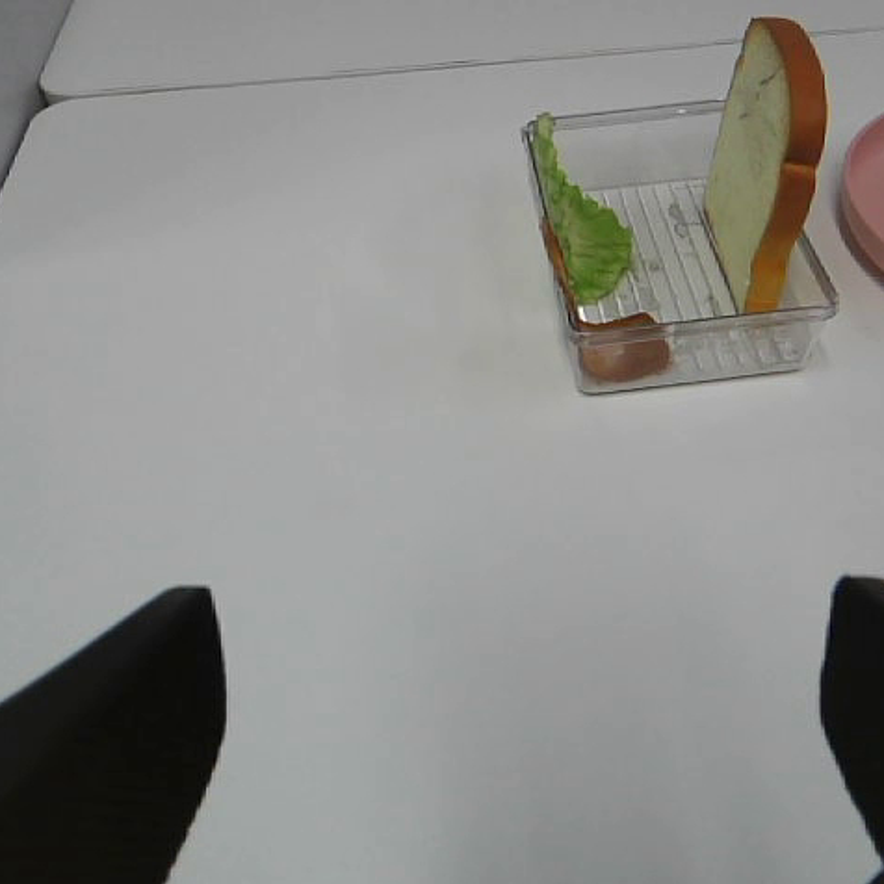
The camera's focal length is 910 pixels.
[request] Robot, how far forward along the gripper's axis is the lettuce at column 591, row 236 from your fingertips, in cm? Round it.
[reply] around 41 centimeters
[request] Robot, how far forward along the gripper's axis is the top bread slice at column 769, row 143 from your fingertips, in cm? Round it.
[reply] around 36 centimeters
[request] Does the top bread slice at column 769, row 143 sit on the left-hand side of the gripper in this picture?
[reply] no
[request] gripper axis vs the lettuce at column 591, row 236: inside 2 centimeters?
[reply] no
